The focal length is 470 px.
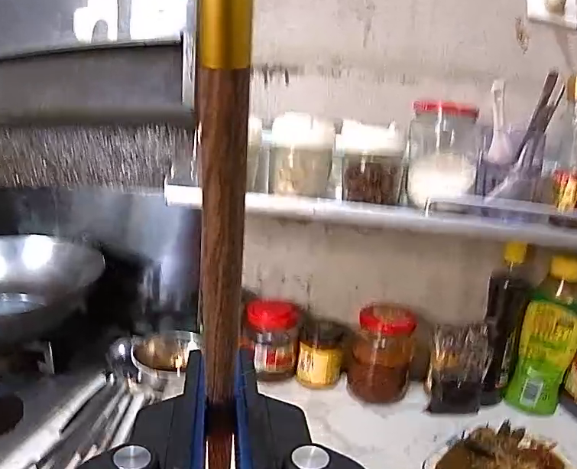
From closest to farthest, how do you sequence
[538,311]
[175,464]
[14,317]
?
[175,464] → [14,317] → [538,311]

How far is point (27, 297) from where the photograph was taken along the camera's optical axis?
0.700 m

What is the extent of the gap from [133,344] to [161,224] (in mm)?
199

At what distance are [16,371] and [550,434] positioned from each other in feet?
2.605

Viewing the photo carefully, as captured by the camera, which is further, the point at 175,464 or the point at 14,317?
the point at 14,317

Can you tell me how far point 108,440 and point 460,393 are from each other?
48.7cm

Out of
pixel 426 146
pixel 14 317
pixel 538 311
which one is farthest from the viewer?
pixel 538 311

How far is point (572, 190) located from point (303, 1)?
0.452m

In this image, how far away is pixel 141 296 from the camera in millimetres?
771

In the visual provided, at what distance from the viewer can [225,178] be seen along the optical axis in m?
0.072

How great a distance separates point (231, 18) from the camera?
60 mm

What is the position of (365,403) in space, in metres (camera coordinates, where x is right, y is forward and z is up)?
(0.118, 0.654, -0.244)

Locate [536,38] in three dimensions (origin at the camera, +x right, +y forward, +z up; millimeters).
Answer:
(375, 584, 285)

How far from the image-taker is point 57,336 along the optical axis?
61.9cm

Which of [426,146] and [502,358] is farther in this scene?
[502,358]

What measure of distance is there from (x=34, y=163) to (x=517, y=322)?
33.31 inches

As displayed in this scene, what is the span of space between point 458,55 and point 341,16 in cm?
17.5

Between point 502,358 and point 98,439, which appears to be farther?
point 502,358

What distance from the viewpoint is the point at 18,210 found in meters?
0.778

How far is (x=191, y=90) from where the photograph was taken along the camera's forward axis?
0.642m

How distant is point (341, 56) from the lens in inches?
25.20

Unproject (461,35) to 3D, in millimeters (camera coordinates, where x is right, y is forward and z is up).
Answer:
(256, 604, 282)

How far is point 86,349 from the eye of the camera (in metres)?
0.700
